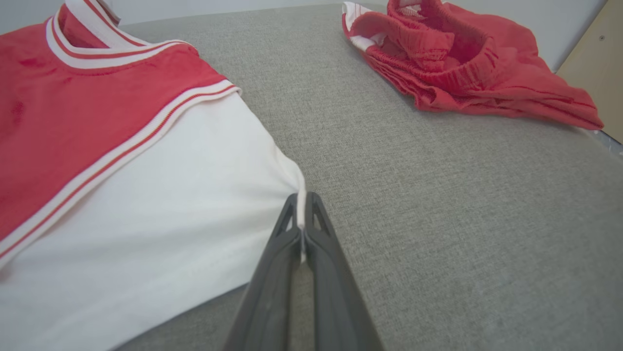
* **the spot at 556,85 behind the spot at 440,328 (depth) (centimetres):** 7.0
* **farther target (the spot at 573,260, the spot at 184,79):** spot at 184,79
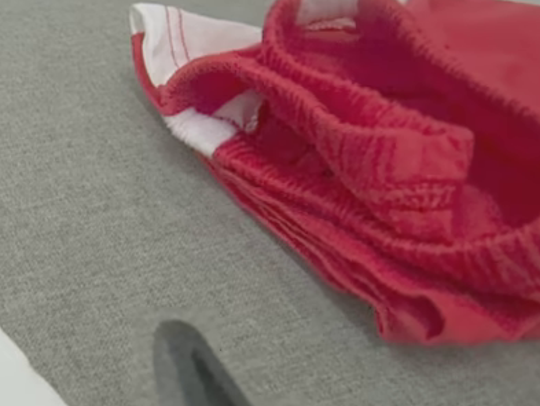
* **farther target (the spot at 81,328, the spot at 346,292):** spot at 346,292
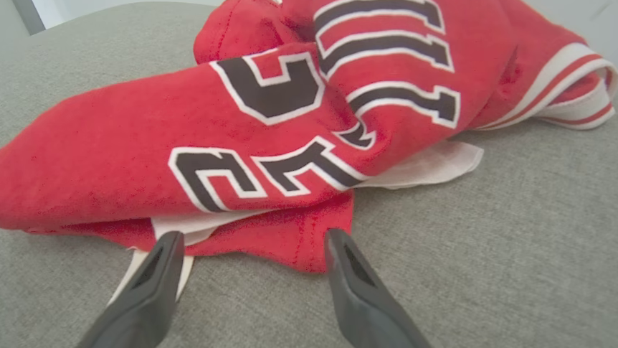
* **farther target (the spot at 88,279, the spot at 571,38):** spot at 571,38
